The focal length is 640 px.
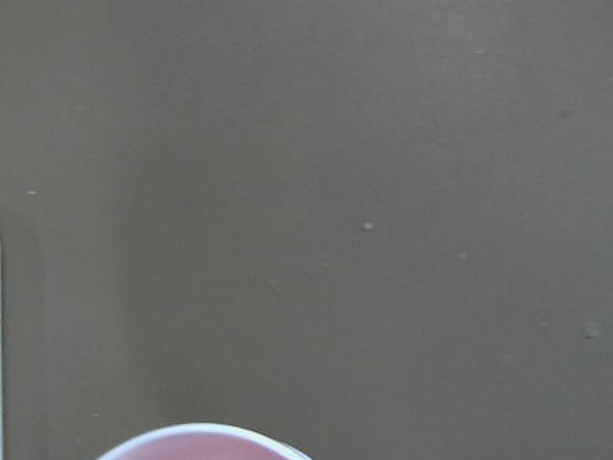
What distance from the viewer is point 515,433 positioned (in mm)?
254

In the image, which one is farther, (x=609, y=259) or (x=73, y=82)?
(x=73, y=82)

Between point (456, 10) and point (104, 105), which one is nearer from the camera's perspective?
point (456, 10)

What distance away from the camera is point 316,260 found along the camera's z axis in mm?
281

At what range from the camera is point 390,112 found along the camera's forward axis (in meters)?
0.287

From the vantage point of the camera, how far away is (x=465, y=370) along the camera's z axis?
0.261 metres

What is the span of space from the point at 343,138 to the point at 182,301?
0.338 feet

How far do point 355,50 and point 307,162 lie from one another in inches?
2.26

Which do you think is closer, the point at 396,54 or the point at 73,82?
the point at 396,54

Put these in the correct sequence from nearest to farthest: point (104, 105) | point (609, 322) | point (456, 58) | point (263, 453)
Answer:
point (263, 453), point (609, 322), point (456, 58), point (104, 105)

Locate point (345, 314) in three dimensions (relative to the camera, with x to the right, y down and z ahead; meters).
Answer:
(0.017, 0.036, 0.274)

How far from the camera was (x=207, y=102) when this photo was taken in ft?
0.996

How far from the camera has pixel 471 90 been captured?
28.3 cm

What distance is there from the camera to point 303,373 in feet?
0.894

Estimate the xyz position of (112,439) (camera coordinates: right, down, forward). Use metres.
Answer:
(-0.085, 0.092, 0.282)

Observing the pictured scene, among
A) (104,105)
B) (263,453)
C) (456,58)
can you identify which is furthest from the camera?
(104,105)

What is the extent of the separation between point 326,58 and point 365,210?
0.075 metres

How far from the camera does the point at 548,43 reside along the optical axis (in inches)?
11.04

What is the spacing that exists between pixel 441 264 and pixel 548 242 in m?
0.045

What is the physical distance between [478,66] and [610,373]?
0.140 m

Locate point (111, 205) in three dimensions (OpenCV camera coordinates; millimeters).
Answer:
(-93, -12, 302)

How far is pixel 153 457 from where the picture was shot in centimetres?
19.1

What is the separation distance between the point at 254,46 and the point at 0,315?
17.5cm
